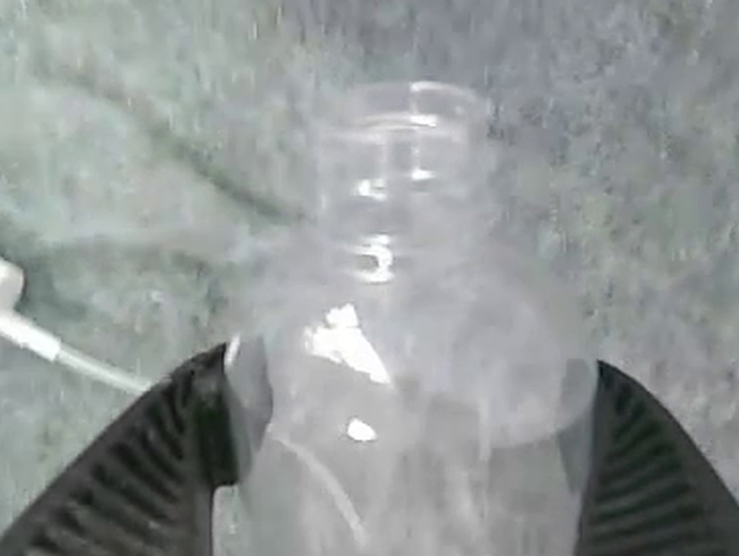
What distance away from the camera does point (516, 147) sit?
0.735ft

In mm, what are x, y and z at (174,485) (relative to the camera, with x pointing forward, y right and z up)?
(104, -22, -23)

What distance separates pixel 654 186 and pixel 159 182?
0.401 ft

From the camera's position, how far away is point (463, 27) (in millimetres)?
220

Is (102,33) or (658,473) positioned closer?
(658,473)

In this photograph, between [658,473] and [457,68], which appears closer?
[658,473]

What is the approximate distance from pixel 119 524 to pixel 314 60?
0.148 m

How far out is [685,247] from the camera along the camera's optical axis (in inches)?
8.94

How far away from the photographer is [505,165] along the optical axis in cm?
22.5

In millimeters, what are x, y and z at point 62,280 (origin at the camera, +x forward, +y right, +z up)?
(230, -76, 0)

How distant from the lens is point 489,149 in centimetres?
22.4

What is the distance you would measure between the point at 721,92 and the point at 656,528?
6.12 inches

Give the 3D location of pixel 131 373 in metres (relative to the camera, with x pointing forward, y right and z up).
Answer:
(0.233, -0.059, -0.024)

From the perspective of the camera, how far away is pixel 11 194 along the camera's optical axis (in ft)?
0.747

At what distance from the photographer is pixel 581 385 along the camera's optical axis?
4.81 inches

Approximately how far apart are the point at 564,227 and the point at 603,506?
0.133 meters

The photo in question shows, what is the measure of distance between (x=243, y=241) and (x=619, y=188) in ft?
0.309

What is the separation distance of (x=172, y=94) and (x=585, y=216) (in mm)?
106

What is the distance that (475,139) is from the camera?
22.3 centimetres

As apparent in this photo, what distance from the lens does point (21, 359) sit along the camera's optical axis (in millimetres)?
233

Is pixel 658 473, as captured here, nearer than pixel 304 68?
Yes
